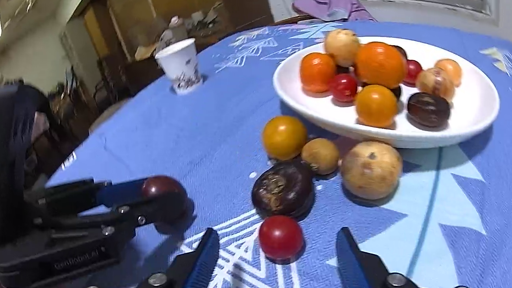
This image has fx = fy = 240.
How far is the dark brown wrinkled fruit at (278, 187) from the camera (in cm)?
16.8
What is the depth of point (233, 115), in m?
0.288
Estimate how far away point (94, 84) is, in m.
3.182
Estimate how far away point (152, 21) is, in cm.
135.8
